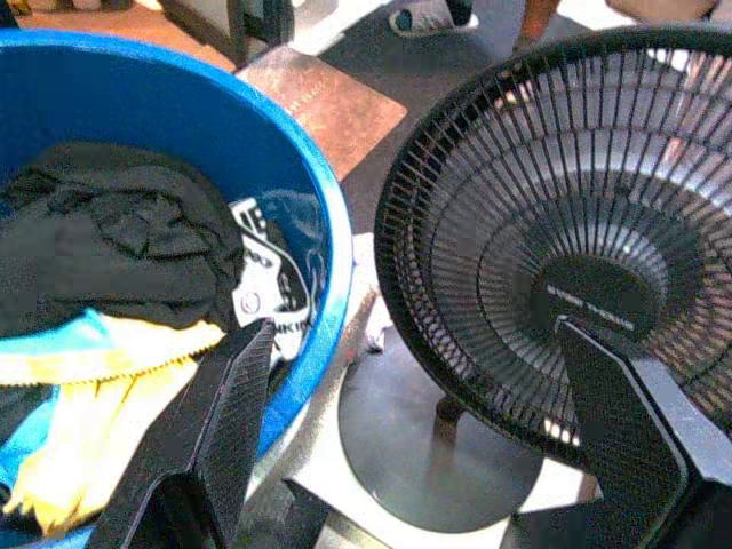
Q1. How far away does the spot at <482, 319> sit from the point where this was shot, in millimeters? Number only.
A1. 361

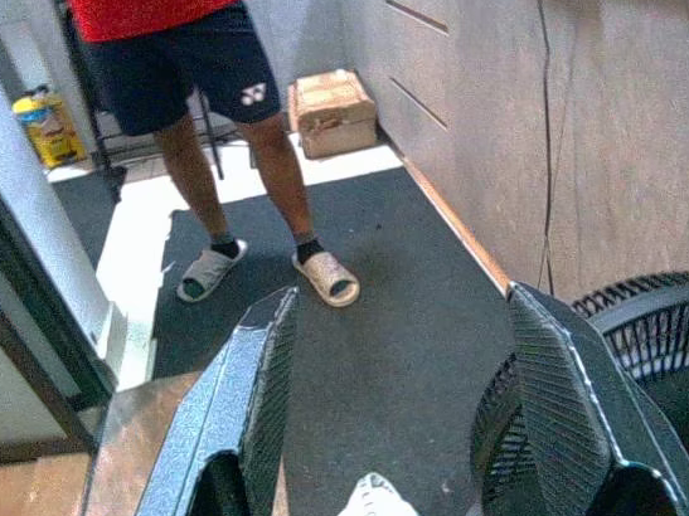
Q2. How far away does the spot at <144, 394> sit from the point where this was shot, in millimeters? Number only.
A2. 1098

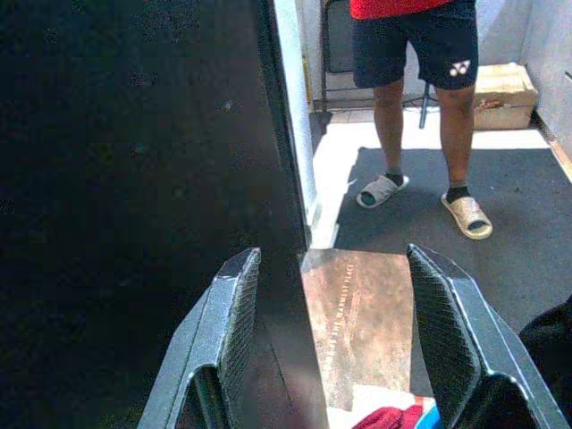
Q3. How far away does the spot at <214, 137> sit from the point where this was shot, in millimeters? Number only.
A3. 202

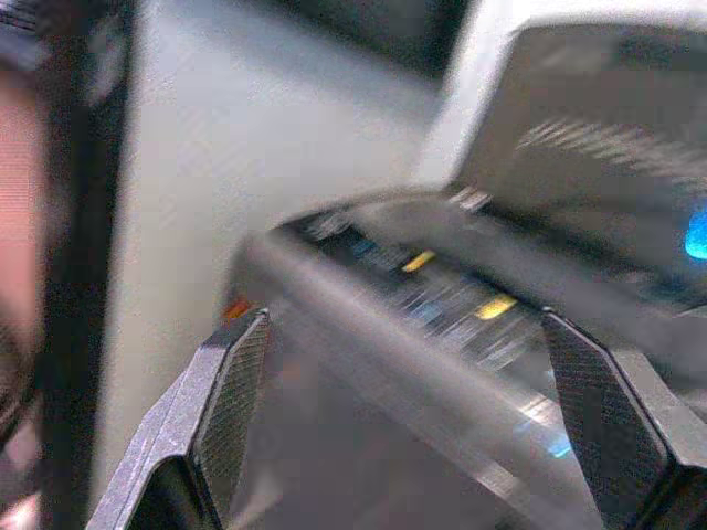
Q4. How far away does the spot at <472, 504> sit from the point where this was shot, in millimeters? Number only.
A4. 275

